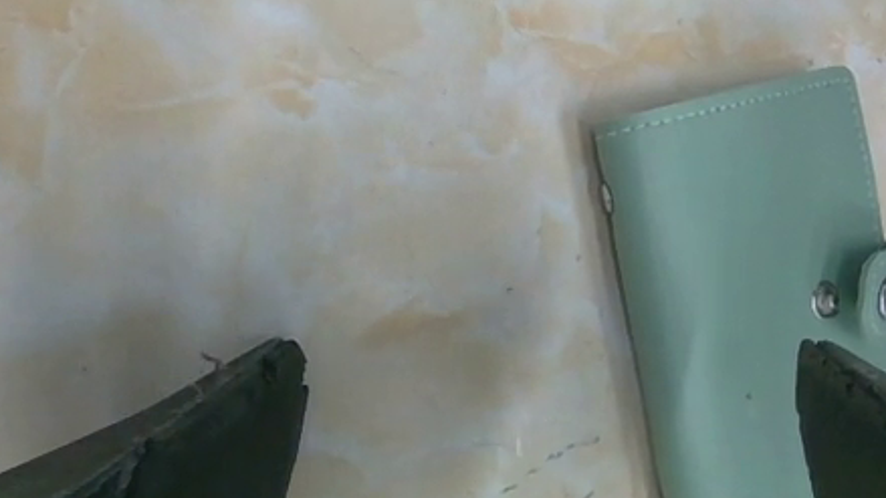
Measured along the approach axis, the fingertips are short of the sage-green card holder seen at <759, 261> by 4.2 centimetres.
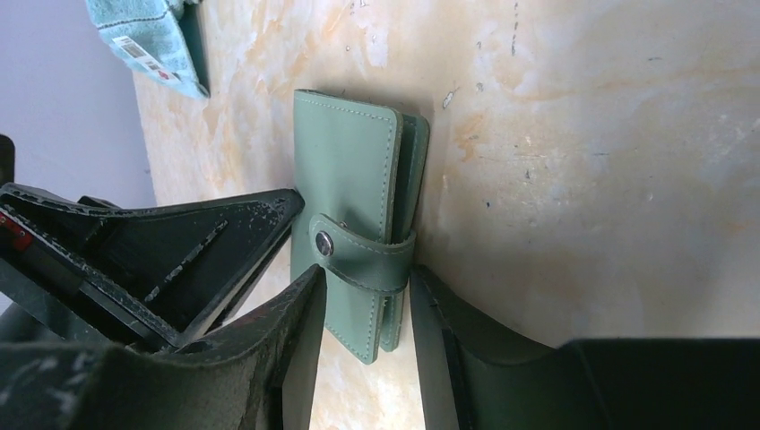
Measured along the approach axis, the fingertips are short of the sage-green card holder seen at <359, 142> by 3.1 centimetres.
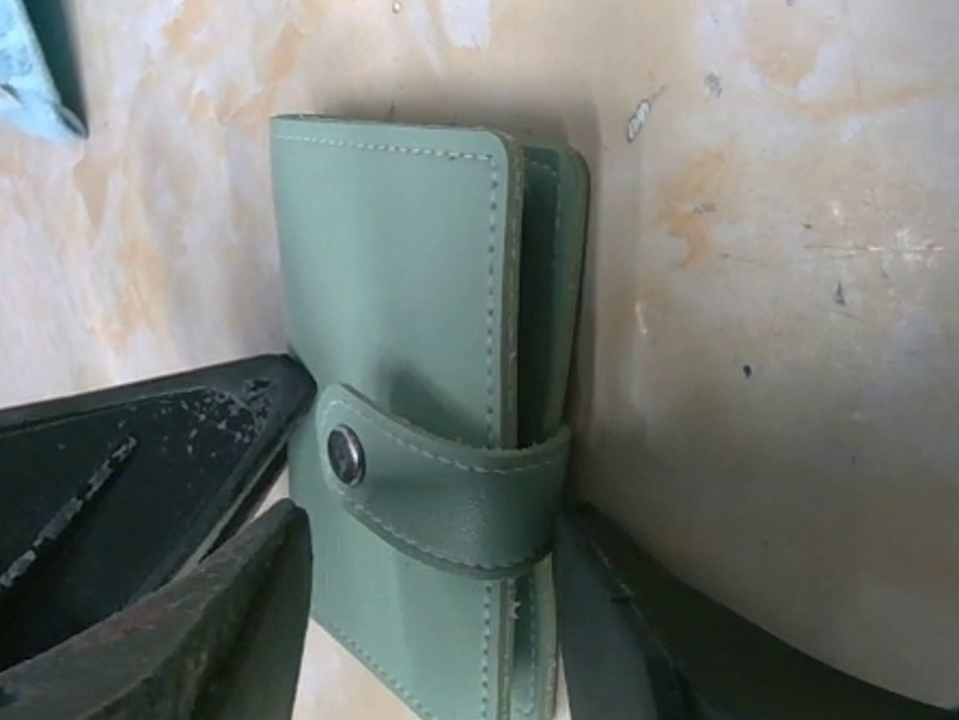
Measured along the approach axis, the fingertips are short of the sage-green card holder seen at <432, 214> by 2.9 centimetres.
